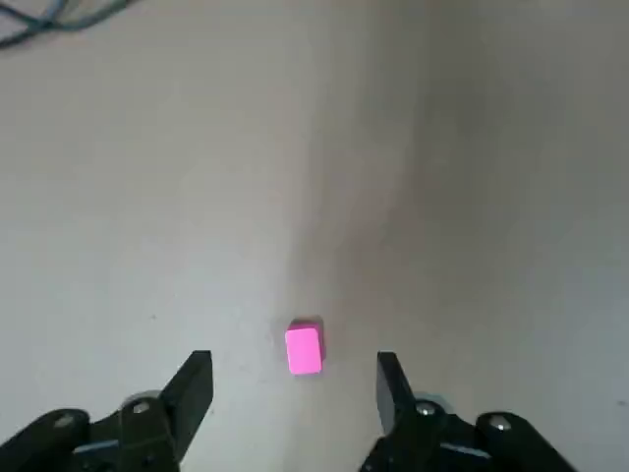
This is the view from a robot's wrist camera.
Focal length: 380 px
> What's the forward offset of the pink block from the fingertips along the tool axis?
10.9 centimeters
